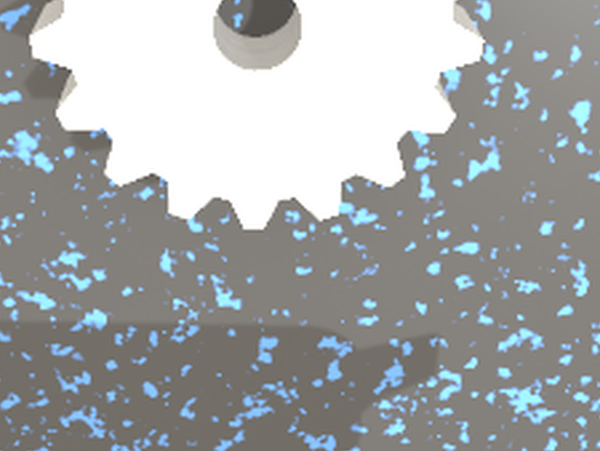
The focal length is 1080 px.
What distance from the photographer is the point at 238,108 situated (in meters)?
0.14

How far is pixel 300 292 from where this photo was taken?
0.17 meters

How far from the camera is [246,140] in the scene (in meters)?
0.15

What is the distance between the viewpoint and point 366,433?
0.19 meters

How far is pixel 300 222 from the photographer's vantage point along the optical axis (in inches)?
6.62

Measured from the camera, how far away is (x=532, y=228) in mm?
171
